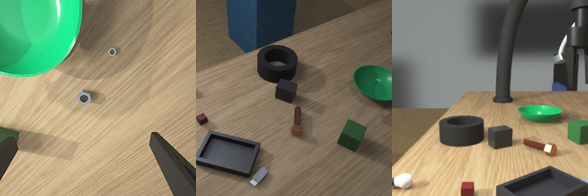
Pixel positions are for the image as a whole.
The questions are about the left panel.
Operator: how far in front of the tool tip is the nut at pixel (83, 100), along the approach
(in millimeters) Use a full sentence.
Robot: Counting only the direction the gripper points, the nut at pixel (83, 100) is ahead of the jaw tips by 113 millimeters.
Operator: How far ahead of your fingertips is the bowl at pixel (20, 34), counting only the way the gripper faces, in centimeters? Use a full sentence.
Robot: The forward offset of the bowl at pixel (20, 34) from the gripper's fingertips along the tool axis is 11.2 centimeters.
